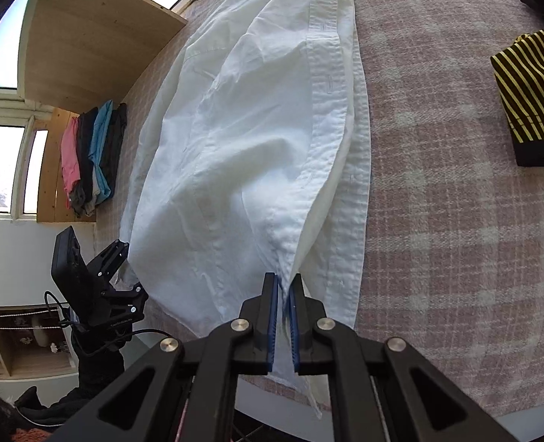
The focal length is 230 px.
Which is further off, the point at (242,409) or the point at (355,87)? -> the point at (242,409)
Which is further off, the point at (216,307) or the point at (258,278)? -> the point at (216,307)
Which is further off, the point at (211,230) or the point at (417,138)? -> the point at (211,230)
